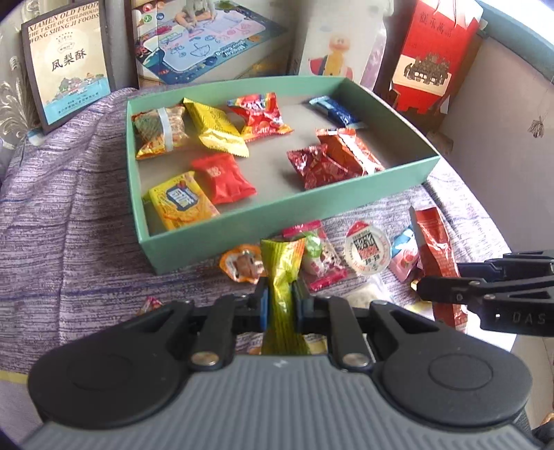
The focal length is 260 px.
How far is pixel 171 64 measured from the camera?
38.9cm

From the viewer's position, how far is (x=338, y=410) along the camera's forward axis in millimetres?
42

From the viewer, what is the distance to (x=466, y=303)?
12.5 centimetres

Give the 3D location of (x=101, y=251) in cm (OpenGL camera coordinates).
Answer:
(-17.8, -2.9, -21.3)

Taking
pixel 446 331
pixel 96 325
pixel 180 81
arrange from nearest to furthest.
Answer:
pixel 446 331, pixel 96 325, pixel 180 81

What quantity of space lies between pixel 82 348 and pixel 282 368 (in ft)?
0.191

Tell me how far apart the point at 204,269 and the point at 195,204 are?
0.062 meters

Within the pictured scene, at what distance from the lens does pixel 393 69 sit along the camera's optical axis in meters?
0.754

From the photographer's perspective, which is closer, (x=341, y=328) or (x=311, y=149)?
(x=341, y=328)

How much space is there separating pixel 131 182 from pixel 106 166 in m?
0.131

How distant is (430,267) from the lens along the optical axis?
0.167 m

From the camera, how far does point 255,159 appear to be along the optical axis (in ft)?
1.027

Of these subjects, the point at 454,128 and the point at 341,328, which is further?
the point at 454,128

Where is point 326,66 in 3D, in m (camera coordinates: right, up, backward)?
(0.091, 0.299, -0.424)

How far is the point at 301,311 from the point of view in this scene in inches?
3.87

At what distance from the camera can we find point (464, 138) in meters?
1.070

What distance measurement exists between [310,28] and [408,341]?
47.5 cm

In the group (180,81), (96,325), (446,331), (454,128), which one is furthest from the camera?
(454,128)

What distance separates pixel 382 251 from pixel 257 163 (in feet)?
0.583

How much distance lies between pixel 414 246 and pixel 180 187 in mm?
258

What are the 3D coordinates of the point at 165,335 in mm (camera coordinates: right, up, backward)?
(-34, -34, -67)

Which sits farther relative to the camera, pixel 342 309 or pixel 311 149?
pixel 311 149

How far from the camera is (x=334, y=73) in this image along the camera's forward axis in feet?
1.434
